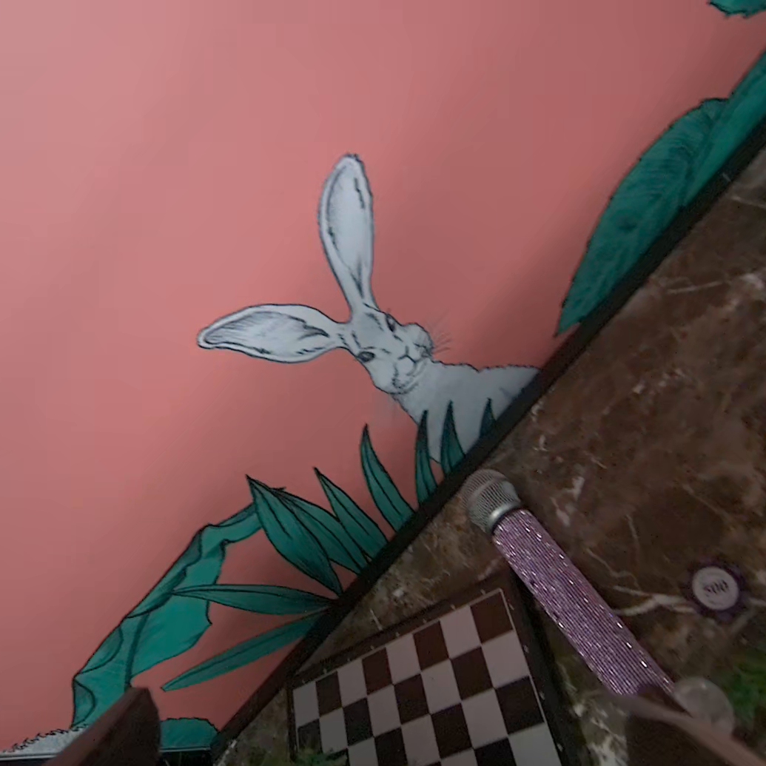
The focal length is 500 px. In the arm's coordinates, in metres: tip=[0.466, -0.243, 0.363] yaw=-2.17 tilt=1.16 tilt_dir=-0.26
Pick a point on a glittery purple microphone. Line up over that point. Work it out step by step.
Glittery purple microphone: at (612, 652)
Where the gripper would land: (716, 754)
Gap right in the picture ≈ -0.042 m
Gap up in the picture ≈ 0.058 m
Picture right, in the arm's axes = (cos(yaw), sin(yaw)) = (cos(-2.17), sin(-2.17)) = (-0.564, -0.826)
Picture up, in the arm's axes = (-sin(yaw), cos(yaw)) = (0.826, -0.564)
Move = gap right × picture right + gap up × picture up = -0.042 × (-0.564, -0.826) + 0.058 × (0.826, -0.564) = (0.072, 0.002) m
New position = tip + move = (0.466, -0.243) + (0.072, 0.002) = (0.538, -0.241) m
Length of the move = √(0.072² + 0.002²) = 0.072 m
Lined up before the move (within 0.02 m)? 0.072 ≥ 0.02, so no
